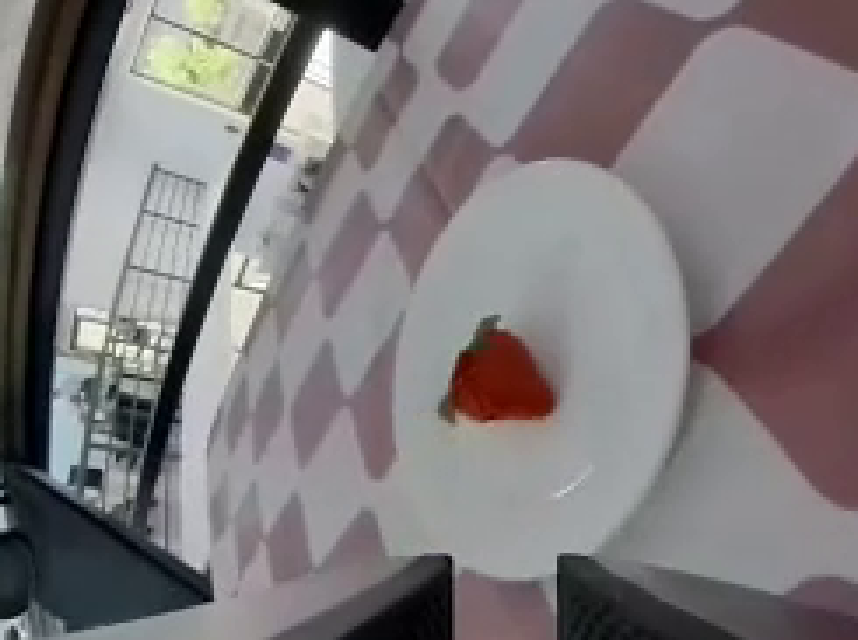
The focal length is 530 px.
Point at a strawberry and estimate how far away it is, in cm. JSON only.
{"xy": [499, 379], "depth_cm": 17.9}
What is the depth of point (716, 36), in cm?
16.3
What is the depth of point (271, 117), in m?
0.501
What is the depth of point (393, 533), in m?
0.246
